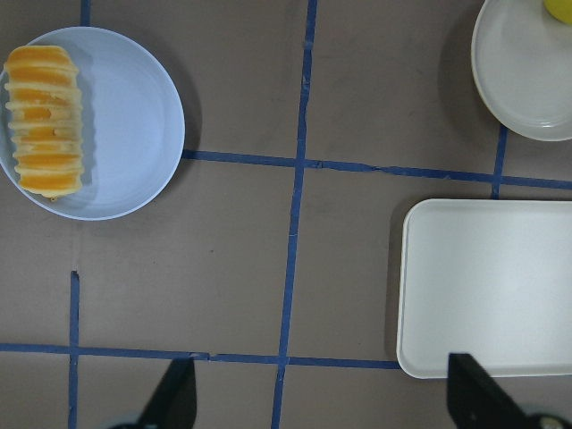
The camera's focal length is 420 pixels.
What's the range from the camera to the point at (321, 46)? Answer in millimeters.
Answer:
467 millimeters.
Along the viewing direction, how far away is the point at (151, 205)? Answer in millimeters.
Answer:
477 millimeters.
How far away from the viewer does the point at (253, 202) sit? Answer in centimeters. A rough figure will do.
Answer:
48 centimeters.
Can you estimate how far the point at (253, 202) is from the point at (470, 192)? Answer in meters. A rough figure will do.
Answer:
0.26 meters.
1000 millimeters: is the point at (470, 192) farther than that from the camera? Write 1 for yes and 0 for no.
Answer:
0
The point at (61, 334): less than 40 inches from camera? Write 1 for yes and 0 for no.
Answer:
1
